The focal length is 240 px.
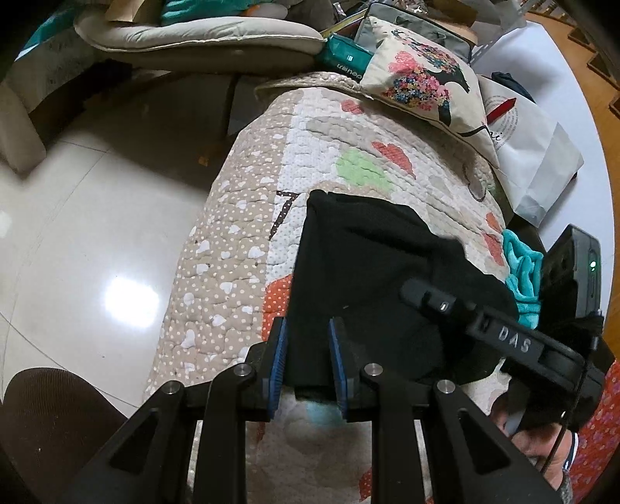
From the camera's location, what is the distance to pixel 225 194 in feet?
0.810

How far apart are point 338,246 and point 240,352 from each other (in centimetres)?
11.5

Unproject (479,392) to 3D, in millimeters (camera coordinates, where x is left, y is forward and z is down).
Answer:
(-246, 239, 190)

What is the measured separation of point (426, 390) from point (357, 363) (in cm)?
2.8

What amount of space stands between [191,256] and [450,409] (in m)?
0.229

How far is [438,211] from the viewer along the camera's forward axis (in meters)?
0.360

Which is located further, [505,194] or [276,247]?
[505,194]

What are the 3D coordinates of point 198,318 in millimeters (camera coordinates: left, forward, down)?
(91, 177, 47)

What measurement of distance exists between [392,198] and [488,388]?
33.0cm

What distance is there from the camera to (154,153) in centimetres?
54.8

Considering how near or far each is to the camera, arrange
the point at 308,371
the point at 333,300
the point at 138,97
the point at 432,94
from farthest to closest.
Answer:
1. the point at 138,97
2. the point at 432,94
3. the point at 333,300
4. the point at 308,371

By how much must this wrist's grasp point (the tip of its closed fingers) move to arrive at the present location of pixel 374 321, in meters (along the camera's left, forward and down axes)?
(-0.049, 0.038, 0.010)

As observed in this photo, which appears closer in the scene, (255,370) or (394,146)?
(255,370)

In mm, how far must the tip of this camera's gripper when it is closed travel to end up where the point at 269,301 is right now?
63

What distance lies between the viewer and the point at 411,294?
0.577ft

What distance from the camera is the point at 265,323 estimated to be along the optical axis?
177 mm

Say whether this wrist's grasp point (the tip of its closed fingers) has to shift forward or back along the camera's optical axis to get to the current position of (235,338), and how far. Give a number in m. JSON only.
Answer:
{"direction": "forward", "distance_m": 0.038}

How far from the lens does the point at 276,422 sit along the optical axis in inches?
5.64

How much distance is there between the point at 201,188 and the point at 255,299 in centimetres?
50.6

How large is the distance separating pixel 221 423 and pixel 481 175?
76.5 centimetres

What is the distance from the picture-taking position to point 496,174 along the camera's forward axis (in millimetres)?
513

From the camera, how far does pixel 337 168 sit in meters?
0.281

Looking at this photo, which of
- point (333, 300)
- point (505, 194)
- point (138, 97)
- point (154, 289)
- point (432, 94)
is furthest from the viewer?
point (138, 97)

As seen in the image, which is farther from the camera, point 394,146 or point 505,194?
point 505,194

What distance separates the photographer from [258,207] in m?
0.228

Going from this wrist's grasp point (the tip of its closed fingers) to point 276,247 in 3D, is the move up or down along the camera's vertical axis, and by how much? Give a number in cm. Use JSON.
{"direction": "up", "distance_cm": 4.7}

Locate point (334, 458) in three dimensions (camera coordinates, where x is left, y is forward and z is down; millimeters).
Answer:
(-20, 140, 156)
